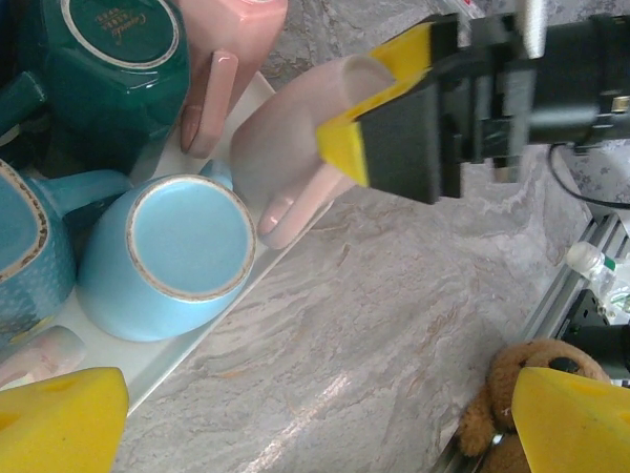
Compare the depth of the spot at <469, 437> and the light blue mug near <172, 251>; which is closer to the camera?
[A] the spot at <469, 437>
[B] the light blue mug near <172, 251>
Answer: B
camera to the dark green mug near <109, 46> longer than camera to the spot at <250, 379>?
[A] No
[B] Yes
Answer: A
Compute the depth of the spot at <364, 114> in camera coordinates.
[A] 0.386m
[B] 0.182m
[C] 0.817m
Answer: B
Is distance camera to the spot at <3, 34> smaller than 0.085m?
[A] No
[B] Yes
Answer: A
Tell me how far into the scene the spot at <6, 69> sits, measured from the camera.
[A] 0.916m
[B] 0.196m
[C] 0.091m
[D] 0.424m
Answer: B
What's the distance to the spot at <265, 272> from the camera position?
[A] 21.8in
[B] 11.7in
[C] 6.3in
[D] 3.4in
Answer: B
